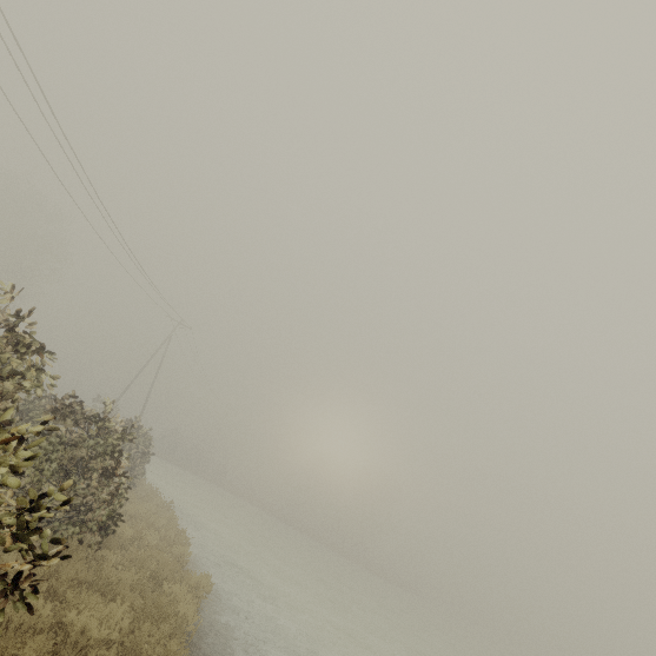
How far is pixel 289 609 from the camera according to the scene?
1507 centimetres

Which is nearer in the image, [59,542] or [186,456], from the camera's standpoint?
[59,542]

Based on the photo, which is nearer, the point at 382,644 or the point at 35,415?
the point at 35,415

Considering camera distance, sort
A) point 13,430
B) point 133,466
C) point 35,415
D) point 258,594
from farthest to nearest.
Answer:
point 133,466 > point 258,594 > point 35,415 > point 13,430

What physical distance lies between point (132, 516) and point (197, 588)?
4750mm

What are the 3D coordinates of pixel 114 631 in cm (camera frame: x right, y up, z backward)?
(-325, -459, -580)

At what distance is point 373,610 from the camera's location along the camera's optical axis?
91.3 feet

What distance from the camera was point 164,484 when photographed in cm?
2868

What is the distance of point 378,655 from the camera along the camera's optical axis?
16432 millimetres

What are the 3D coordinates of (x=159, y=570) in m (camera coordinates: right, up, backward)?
(-4.15, -5.90, -9.32)

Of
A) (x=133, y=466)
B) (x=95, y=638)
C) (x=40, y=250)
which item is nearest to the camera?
(x=95, y=638)

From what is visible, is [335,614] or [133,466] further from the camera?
[335,614]

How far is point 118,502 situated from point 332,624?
13.1 meters

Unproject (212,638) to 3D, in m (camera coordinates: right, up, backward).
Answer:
(-2.65, -7.01, -8.76)

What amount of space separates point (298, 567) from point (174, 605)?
2323 centimetres

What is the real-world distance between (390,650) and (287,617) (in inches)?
315

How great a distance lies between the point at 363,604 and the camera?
27673 mm
